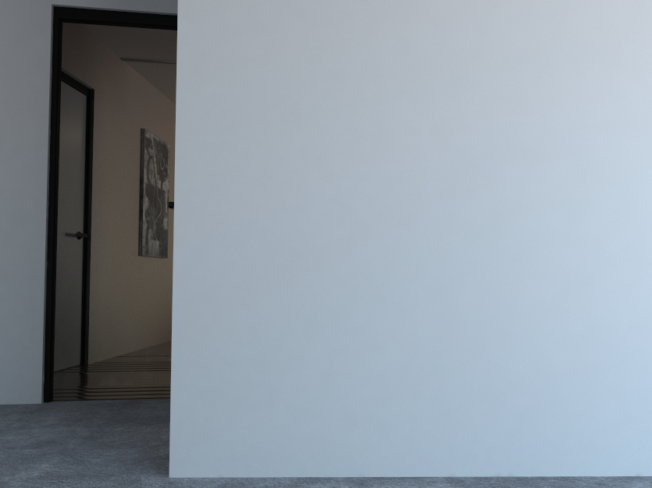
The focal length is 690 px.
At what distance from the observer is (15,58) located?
12.4 feet

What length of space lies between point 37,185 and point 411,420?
2492 mm

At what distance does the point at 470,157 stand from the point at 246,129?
0.75m

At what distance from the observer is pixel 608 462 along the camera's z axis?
218cm

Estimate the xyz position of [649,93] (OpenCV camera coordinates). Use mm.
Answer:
(1095, -514, 2239)

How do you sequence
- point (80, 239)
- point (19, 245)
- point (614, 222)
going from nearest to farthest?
point (614, 222) < point (19, 245) < point (80, 239)

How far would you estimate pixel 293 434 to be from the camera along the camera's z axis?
227cm

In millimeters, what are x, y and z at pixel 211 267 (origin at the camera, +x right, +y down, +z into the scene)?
(-375, 79, 2317)

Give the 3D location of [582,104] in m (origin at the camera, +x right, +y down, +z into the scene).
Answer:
(0.87, -0.47, 2.25)

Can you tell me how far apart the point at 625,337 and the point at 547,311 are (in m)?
0.27

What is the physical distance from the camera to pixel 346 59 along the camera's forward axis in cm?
232

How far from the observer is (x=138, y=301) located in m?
6.44

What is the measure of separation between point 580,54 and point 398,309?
1.06 meters

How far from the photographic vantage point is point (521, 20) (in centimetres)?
228

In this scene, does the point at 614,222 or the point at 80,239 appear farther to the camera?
the point at 80,239

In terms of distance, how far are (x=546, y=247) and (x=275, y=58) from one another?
1107mm

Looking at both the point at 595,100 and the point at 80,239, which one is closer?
the point at 595,100

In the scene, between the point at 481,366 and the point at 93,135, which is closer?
the point at 481,366

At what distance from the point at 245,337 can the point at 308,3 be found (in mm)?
1137

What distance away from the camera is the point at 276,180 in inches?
91.1

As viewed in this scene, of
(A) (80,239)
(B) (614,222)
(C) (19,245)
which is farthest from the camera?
(A) (80,239)

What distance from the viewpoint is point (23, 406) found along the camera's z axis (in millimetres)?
3620

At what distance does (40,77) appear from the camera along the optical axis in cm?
378
